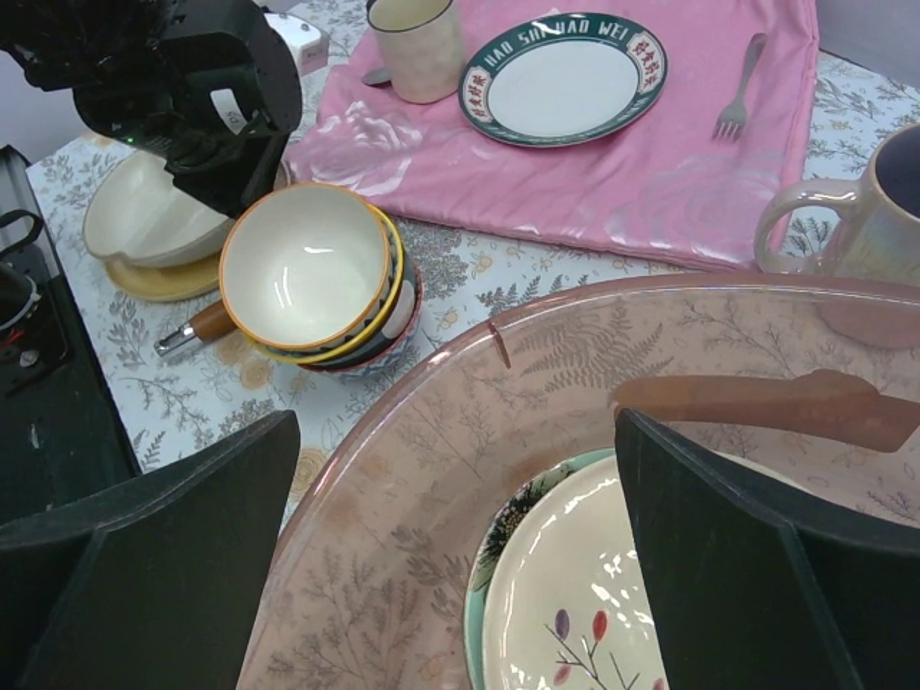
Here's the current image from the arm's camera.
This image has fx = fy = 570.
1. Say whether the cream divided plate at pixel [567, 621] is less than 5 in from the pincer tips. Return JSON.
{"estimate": false}
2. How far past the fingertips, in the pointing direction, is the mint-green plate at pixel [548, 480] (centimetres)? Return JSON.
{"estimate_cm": 8.1}
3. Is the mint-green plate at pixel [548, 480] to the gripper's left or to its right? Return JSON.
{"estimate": "right"}
